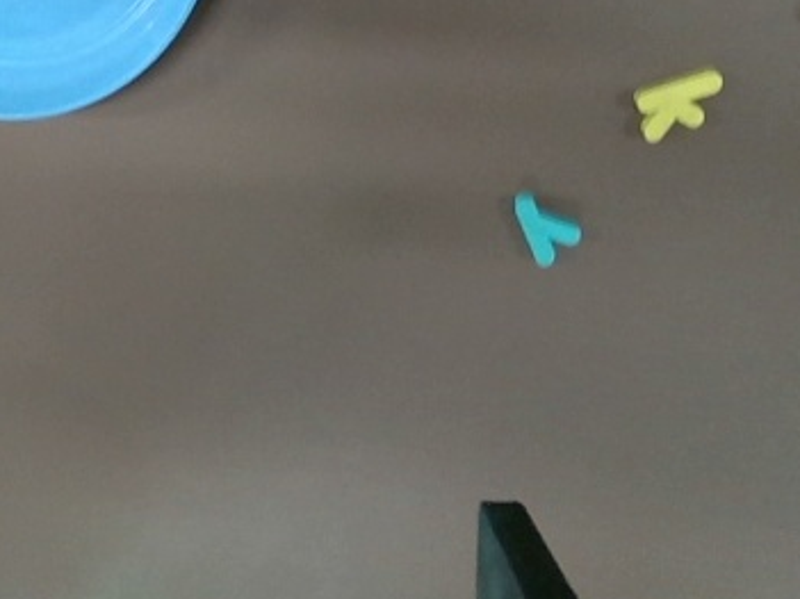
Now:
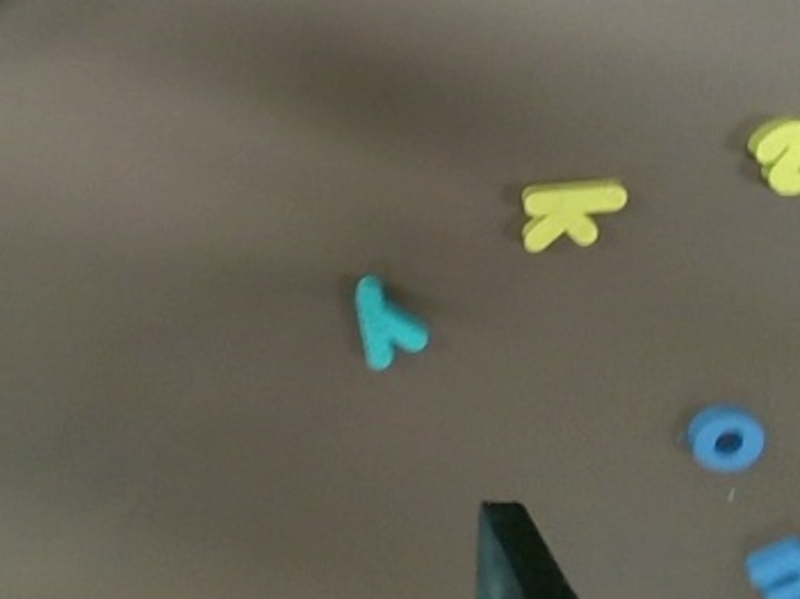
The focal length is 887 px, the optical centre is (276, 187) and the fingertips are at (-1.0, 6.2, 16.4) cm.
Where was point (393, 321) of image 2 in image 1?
[549, 224]
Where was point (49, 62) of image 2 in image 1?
[240, 82]
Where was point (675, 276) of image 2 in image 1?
[780, 135]
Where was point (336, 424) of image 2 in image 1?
[520, 319]
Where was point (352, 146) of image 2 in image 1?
[486, 91]
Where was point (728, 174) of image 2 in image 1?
out of view
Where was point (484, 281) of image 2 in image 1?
[617, 175]
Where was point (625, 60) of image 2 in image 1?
out of view
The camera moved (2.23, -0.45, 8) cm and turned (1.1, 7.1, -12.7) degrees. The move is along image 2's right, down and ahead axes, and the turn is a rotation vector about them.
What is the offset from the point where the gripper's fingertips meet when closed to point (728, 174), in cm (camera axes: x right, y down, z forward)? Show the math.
Same point in image 1: out of view, so can't triangulate
Depth ≈ 29.3 cm
Right of the camera ≈ 15.1 cm
Down from the camera ≈ -0.4 cm
Offset = (right, down, depth) − fingertips = (15.1, -0.4, 29.3) − (-1.0, 6.2, 16.4) = (16.1, -6.6, 12.9) cm
If I closed now, would that point be between the fingertips? no
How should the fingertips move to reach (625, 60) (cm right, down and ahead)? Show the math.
Same point in image 1: out of view, so can't triangulate
Depth ≈ 28.2 cm
Right of the camera = (x − centre x) × depth / focal length = (625 − 276) × 28.2 / 887 = 11.1 cm
Down from the camera = (y − centre y) × depth / focal length = (60 − 187) × 28.2 / 887 = -4.0 cm
Offset = (right, down, depth) − fingertips = (11.1, -4.0, 28.2) − (-1.0, 6.2, 16.4) = (12.1, -10.2, 11.8) cm
If I closed now, would that point be between the fingertips? no
